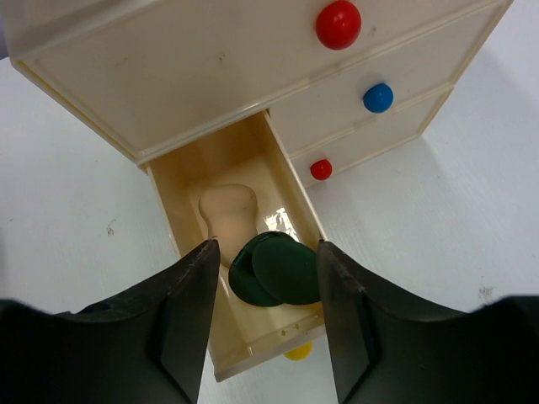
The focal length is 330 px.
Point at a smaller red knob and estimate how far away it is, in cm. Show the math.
Position in the image: (320, 169)
Edges: (311, 175), (331, 165)
Size in pixels = √((331 - 311)² + (175 - 165)²) = 22 px
True size ≈ 1.9 cm
Depth = focal length × true size / size in pixels = 330 × 1.9 / 22 = 28.5 cm
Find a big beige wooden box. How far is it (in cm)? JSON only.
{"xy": [210, 58], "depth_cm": 13.3}
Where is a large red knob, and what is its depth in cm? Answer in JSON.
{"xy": [338, 23], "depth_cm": 13.5}
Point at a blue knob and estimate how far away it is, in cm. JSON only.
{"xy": [378, 98], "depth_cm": 21.1}
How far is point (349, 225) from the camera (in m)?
0.312
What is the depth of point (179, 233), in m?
0.177
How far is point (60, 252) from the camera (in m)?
0.336
